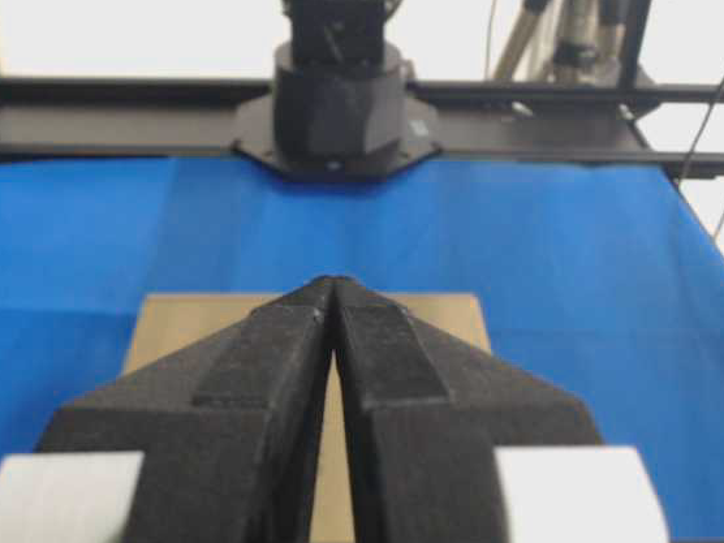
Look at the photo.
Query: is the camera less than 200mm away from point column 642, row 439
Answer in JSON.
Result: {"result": true}
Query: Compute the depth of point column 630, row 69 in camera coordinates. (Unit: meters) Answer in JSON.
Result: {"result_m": 1.040}
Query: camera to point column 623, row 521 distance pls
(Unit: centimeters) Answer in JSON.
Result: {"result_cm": 9.3}
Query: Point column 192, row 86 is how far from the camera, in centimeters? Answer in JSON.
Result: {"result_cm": 99.1}
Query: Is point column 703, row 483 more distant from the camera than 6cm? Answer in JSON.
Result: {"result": true}
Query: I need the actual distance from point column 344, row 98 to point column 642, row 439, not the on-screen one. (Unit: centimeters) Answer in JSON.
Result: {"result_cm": 71.5}
